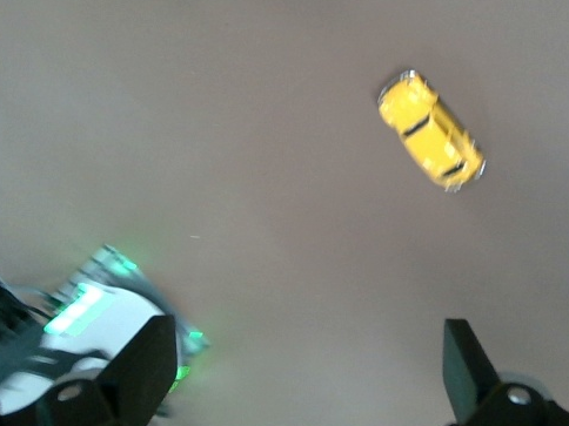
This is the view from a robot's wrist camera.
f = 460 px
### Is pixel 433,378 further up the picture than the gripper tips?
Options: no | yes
no

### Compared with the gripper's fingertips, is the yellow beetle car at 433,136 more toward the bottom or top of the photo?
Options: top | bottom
top

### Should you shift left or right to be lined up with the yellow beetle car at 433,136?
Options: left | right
right

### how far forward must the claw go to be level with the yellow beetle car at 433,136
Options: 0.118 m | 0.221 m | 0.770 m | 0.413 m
0.221 m

